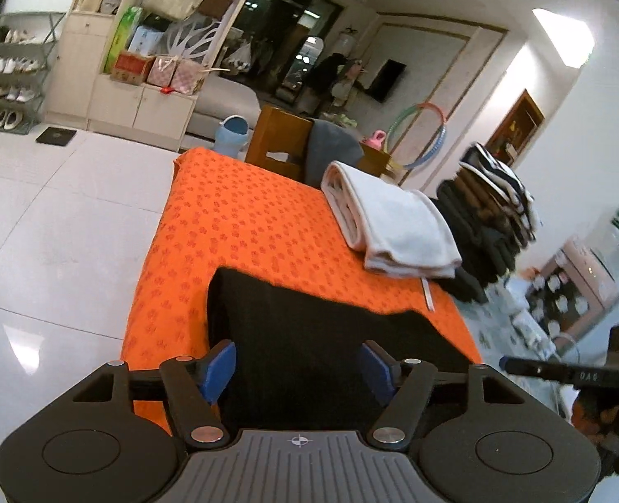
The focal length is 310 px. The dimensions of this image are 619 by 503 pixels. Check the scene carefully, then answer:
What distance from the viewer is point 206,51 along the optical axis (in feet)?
6.32

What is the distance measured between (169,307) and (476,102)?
10.300 ft

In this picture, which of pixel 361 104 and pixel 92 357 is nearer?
pixel 92 357

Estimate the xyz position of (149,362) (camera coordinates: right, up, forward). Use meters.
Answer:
(-0.136, -0.093, 0.228)

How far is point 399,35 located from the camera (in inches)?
144.71

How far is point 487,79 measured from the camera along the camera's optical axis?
231.3cm

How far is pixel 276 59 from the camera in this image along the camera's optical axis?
4487 mm

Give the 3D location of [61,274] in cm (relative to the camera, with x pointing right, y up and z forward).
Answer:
(-98.9, -7.4, 95.0)

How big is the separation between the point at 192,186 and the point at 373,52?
16.306 feet

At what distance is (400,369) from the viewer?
0.311 ft

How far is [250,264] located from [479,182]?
1.807 feet

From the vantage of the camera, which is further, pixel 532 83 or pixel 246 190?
pixel 532 83

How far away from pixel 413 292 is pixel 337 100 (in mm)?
4602

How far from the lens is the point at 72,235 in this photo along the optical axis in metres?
1.10

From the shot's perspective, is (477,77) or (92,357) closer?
(92,357)

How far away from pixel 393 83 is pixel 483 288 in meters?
3.75

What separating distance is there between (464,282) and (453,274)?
69mm

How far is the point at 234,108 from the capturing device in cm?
227.9

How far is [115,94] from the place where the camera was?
168.1 centimetres

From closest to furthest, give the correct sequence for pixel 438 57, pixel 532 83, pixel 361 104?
pixel 532 83
pixel 438 57
pixel 361 104

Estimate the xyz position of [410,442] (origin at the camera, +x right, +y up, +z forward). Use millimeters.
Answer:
(22, -40, 55)

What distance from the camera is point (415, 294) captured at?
1.857ft

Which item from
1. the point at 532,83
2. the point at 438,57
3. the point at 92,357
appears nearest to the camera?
the point at 92,357
